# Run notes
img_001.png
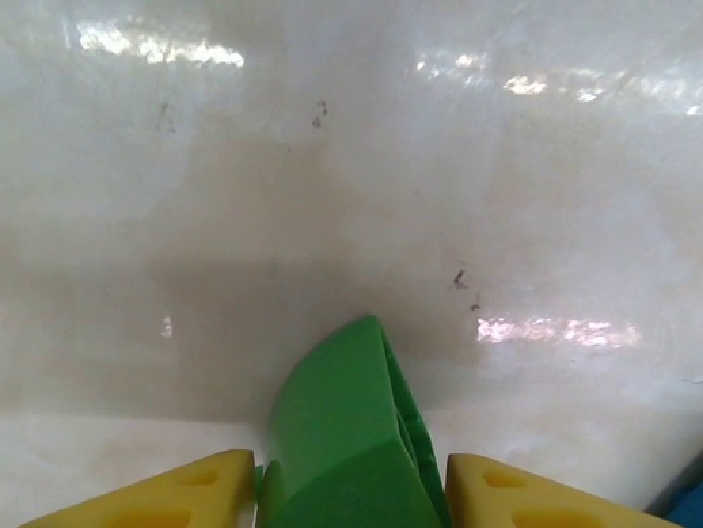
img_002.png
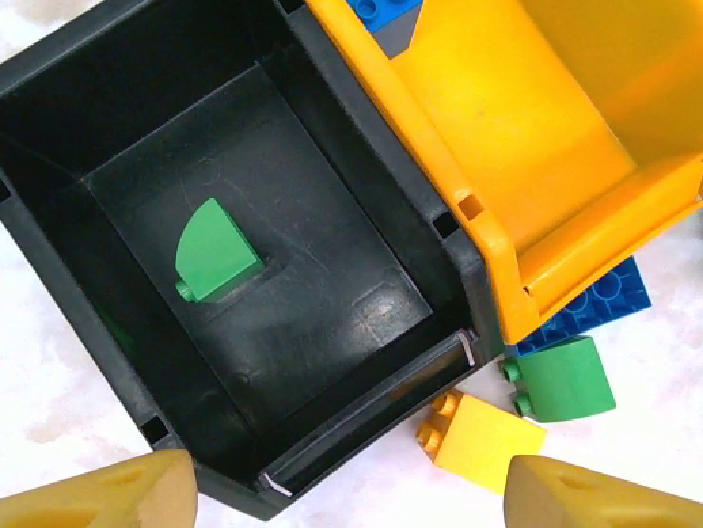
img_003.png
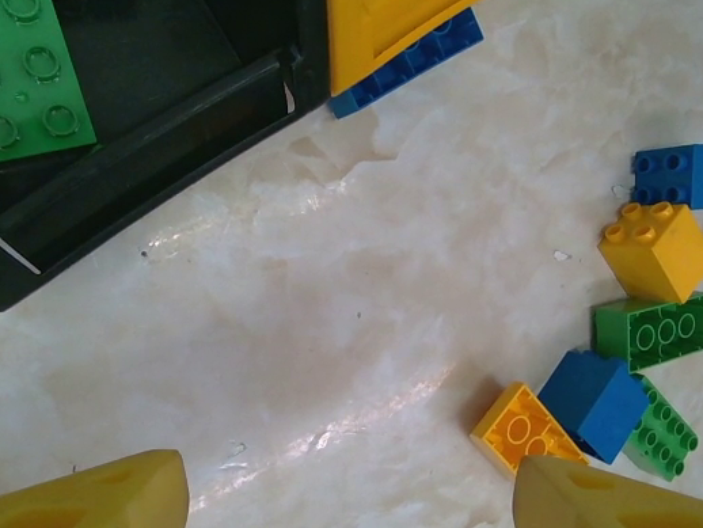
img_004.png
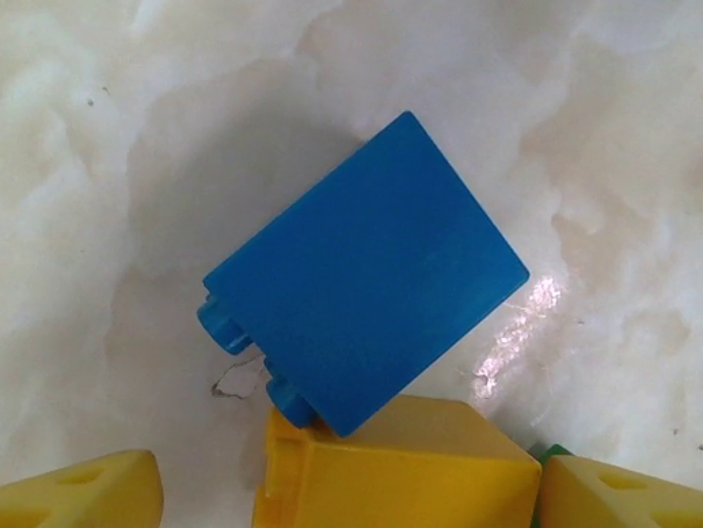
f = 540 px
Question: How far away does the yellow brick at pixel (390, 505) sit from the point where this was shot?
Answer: 8.0 cm

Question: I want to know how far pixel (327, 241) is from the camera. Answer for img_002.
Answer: 24.8 cm

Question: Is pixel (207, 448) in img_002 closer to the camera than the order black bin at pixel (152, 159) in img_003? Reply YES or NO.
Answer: NO

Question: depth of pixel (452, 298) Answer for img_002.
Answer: 20.1 cm

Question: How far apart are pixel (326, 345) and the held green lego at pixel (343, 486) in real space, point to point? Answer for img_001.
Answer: 2.8 cm

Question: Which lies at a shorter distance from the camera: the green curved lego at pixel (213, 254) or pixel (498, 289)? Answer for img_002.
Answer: Pixel (498, 289)

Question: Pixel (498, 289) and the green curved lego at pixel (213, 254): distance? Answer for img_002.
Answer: 11.0 cm

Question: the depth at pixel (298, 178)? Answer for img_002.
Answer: 25.0 cm

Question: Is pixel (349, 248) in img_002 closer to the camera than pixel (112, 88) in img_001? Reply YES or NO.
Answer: NO

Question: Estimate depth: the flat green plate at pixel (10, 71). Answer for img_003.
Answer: 15.0 cm

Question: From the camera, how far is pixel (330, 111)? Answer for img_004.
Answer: 10.6 cm

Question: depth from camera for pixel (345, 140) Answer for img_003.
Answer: 21.7 cm

